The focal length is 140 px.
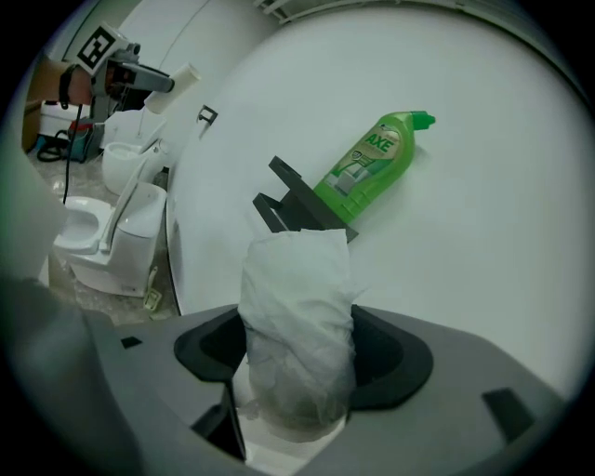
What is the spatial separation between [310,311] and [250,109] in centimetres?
74.8

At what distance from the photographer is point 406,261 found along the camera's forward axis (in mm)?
176

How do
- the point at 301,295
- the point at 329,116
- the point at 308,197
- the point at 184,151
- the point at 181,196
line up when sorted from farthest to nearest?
the point at 184,151
the point at 181,196
the point at 329,116
the point at 308,197
the point at 301,295

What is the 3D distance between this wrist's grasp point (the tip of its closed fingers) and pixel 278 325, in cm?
4.1

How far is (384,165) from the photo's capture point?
6.16 inches

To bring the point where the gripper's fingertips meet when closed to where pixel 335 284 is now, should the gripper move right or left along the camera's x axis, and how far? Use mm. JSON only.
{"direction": "right", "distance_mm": 27}

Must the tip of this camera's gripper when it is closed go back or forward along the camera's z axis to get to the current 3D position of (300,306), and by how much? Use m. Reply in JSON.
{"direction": "back", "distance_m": 0.038}

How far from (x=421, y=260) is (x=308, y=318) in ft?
0.657

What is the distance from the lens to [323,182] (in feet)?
0.674

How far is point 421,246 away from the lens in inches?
6.56

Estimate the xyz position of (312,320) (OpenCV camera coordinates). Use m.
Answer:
(0.007, 0.044, 0.065)

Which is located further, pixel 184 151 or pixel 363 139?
pixel 184 151

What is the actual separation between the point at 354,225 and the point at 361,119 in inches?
9.01

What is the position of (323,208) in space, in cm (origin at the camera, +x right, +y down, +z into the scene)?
(2.8, -3.1, 15.9)

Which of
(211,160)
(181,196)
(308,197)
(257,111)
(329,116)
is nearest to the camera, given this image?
(308,197)

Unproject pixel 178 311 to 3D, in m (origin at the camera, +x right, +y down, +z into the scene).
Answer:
(-0.795, 0.507, 0.692)

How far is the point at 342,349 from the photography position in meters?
0.062

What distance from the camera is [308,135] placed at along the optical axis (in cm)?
29.5

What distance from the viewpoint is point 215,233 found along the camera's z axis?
1.517 ft

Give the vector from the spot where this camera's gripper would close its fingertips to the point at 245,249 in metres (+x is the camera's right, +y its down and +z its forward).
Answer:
(-0.134, -0.016, 0.252)

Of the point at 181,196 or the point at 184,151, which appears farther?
the point at 184,151

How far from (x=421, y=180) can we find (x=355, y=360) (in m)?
0.252

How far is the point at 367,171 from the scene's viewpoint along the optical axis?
16.8cm

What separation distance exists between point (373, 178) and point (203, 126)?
1.430 metres

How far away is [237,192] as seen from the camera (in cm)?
41.3

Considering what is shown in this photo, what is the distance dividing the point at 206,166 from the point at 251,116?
351mm
